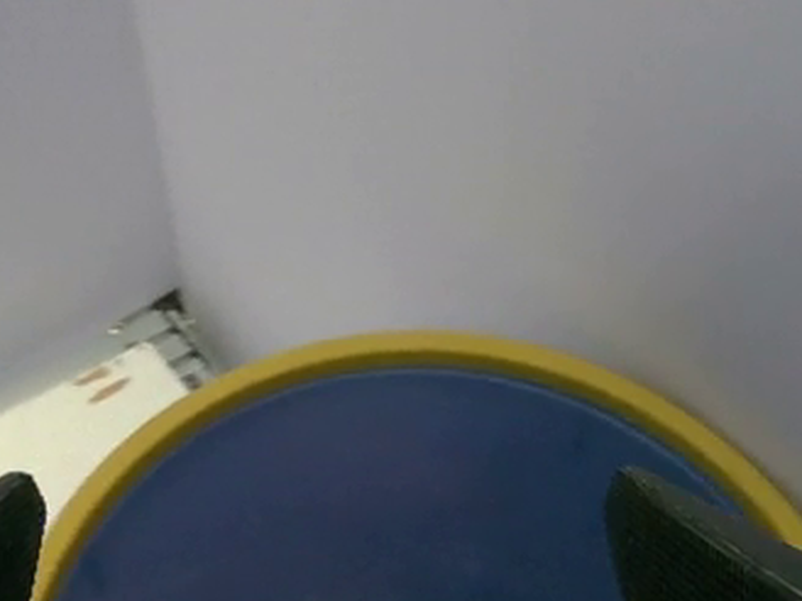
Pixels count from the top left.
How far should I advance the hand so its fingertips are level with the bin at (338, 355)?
Around 13.6cm.
